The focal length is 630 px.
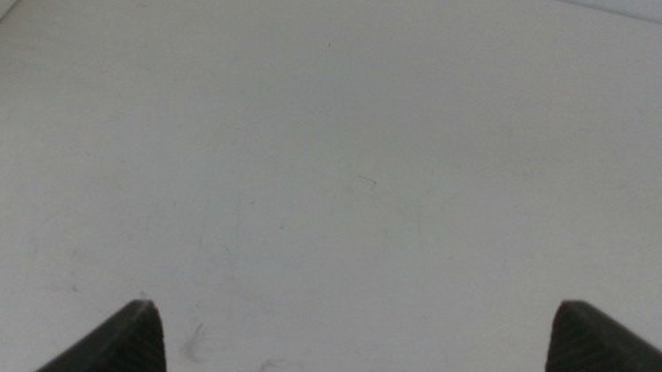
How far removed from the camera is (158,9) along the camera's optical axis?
0.55 meters

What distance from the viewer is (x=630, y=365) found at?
9.1cm

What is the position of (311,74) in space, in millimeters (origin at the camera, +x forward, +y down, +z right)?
(504, -89, -16)

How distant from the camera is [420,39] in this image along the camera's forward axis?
1.692 feet

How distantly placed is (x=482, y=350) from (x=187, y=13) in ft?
1.21

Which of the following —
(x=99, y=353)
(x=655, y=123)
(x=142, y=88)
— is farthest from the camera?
(x=142, y=88)

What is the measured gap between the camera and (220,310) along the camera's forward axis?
408mm

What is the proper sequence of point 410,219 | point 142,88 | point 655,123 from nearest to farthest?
point 410,219, point 655,123, point 142,88

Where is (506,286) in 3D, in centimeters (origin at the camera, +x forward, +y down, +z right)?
(40.5, 6.4, 11.1)

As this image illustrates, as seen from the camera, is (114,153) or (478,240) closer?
(478,240)

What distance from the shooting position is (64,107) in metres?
0.50

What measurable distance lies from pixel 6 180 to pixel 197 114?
5.93 inches

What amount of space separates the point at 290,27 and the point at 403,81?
0.11 m

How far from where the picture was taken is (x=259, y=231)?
1.427 feet

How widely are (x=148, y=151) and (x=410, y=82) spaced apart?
20.9cm

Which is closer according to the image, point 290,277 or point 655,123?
point 290,277

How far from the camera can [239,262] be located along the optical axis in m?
0.42

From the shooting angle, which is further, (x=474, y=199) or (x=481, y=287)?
(x=474, y=199)

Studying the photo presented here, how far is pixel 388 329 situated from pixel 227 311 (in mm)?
104

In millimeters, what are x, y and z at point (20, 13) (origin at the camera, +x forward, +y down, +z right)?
(562, -156, -281)

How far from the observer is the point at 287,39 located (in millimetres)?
525

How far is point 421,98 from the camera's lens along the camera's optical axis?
485mm

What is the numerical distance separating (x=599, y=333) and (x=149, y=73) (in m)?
0.47
